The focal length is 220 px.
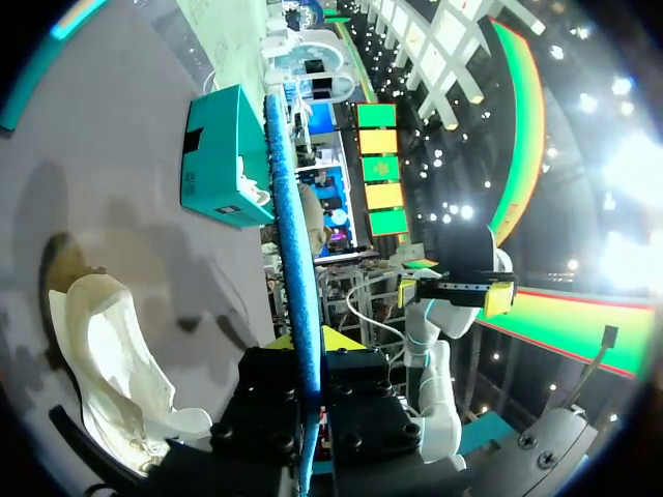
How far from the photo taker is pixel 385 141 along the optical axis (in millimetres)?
7042

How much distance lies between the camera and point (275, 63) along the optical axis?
4.22 meters

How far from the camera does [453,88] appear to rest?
4.20m

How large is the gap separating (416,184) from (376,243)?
8.432 ft

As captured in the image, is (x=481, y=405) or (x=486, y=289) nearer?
(x=486, y=289)

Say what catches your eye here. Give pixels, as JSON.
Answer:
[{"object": "insole", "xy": [292, 238]}, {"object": "shoe", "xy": [114, 363]}]

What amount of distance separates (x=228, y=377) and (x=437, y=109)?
7.01 metres

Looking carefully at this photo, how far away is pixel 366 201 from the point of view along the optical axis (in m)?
7.58

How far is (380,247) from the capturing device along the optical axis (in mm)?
7710

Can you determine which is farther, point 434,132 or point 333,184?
point 333,184

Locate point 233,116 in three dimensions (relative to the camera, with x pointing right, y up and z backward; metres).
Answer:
(-0.200, 0.289, -0.389)

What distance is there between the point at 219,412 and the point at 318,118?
26.391ft

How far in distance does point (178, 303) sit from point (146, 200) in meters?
0.20

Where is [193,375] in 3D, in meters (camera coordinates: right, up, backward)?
(-0.258, -0.251, -0.320)

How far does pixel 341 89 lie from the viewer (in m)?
5.28

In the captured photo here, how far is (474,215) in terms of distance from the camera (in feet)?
15.33

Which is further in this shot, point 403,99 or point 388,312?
point 403,99

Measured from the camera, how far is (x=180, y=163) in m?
0.38
